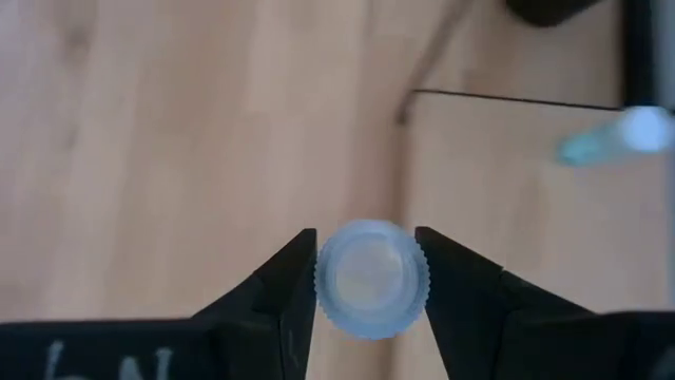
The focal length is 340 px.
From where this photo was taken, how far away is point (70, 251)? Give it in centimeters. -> 28 cm
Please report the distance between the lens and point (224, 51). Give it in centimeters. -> 31 cm
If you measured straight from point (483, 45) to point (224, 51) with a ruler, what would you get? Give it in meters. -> 0.24 m
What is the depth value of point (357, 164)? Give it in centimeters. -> 30 cm
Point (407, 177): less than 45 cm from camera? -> yes
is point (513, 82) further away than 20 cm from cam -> yes
